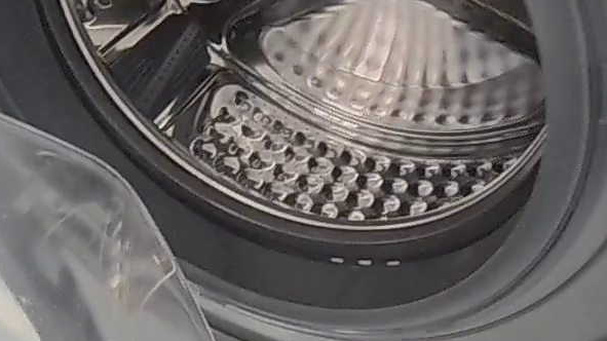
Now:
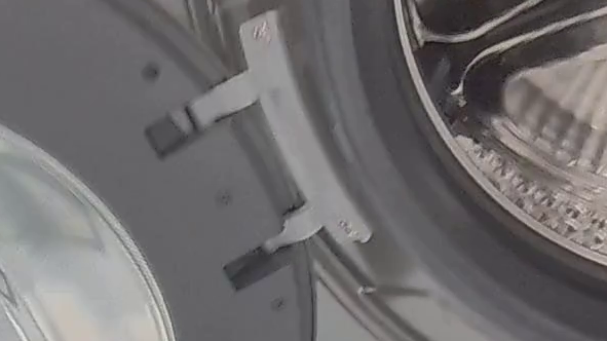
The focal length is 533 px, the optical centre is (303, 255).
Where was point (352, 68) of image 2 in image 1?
[10, 105]
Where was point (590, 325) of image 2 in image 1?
[241, 270]
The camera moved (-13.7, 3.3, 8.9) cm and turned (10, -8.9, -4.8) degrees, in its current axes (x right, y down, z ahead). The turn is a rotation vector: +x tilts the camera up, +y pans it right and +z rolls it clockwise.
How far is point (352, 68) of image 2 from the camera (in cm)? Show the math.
Same point in image 1: (10, 105)
Lens distortion: too large to triangulate
Depth by eye ≈ 21.9 cm
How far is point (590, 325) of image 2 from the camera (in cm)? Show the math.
Same point in image 1: (241, 270)
Lens distortion: too large to triangulate
Depth by eye ≈ 25.3 cm
